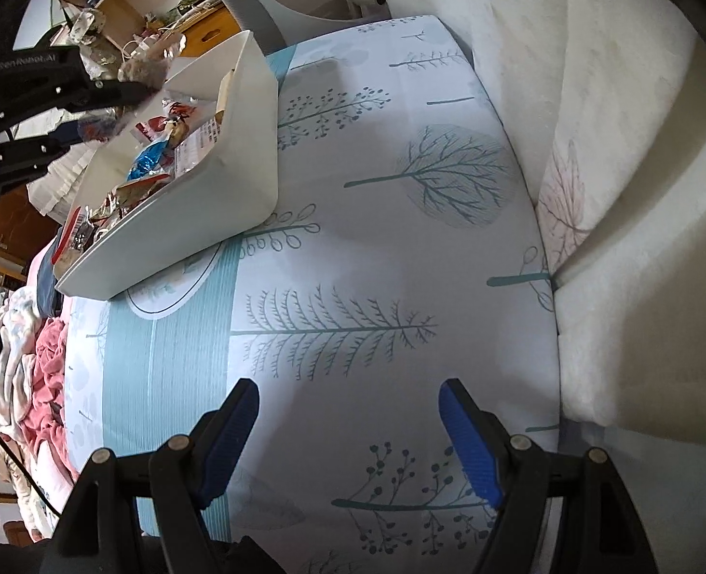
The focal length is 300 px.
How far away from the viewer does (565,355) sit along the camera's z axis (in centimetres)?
12.7

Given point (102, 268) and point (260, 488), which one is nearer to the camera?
point (260, 488)

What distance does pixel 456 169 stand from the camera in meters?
0.190

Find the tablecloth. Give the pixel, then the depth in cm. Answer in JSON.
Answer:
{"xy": [348, 242], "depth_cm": 19.9}

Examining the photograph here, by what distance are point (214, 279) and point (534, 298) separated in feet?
0.774

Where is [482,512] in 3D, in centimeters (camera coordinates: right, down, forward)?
(7.8, 13.2, 12.3)

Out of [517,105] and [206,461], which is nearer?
[206,461]

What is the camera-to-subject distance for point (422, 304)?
0.172 m

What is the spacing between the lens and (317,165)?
0.228 m

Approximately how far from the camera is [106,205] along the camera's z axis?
0.697 feet

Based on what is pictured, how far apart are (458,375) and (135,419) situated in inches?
11.93

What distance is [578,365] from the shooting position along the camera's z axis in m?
0.109

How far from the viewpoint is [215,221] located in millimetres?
198

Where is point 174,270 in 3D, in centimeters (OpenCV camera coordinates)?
(-17.3, -1.8, 24.9)

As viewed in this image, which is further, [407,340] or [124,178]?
[124,178]

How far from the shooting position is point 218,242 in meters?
0.238

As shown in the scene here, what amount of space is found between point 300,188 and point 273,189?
0.073ft

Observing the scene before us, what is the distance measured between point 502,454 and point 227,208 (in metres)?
0.205
